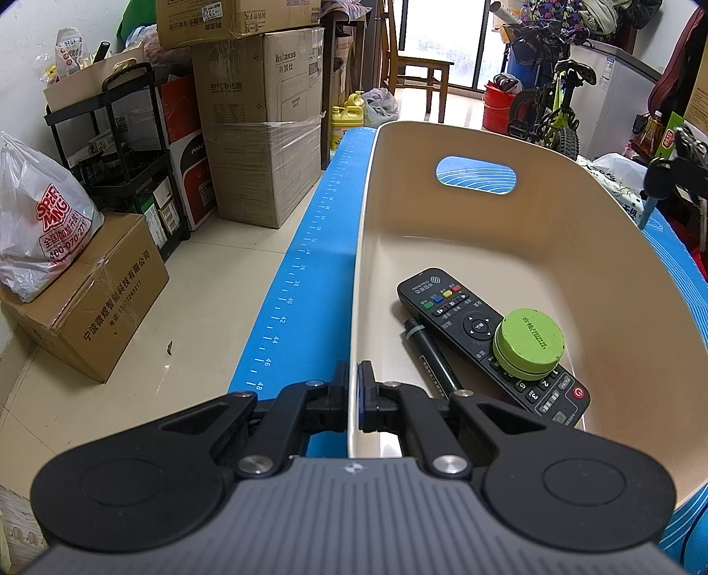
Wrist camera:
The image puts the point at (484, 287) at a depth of 0.290 m.
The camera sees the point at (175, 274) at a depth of 0.920 m.
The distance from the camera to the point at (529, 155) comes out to 0.263 m.
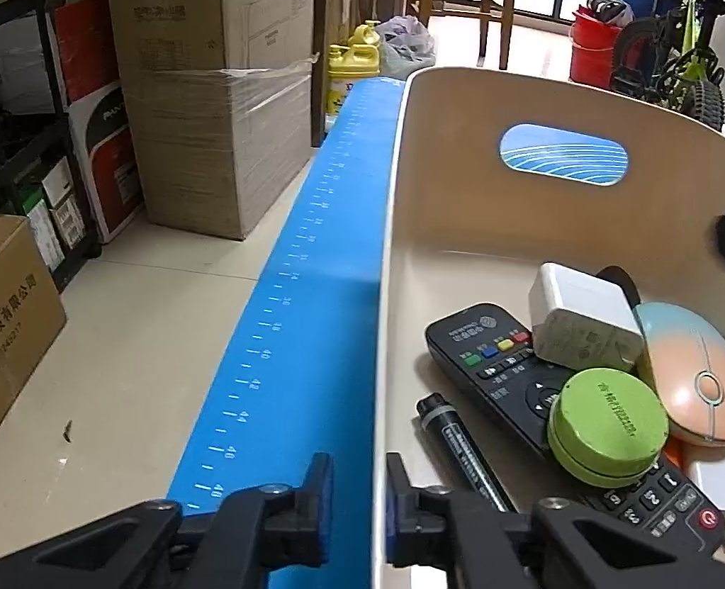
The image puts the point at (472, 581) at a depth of 0.063 m.
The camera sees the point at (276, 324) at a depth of 0.283 m.
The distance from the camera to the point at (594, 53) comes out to 1.847 m.
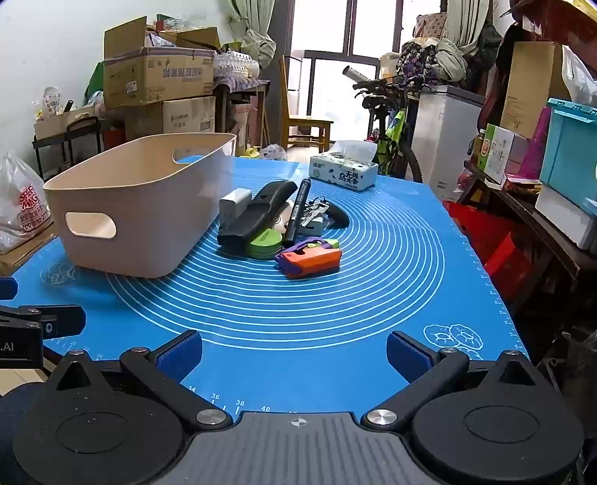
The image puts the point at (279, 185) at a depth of 0.442 m.
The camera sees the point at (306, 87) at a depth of 2.986 m.
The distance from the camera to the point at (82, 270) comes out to 0.307 m.
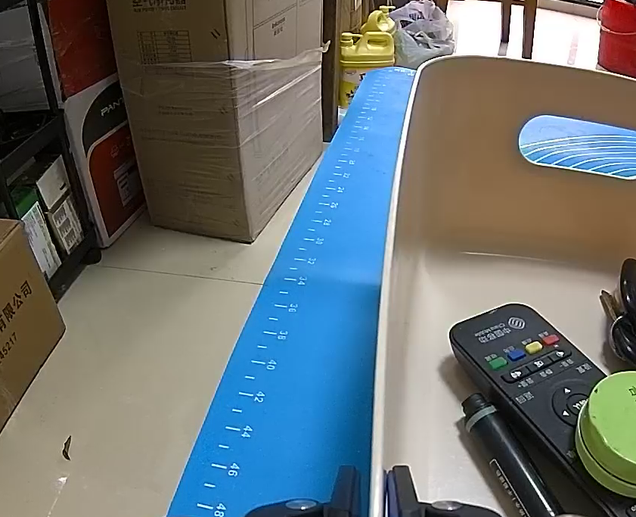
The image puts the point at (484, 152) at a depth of 0.297 m.
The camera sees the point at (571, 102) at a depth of 0.276 m.
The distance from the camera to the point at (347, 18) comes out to 1.506 m.
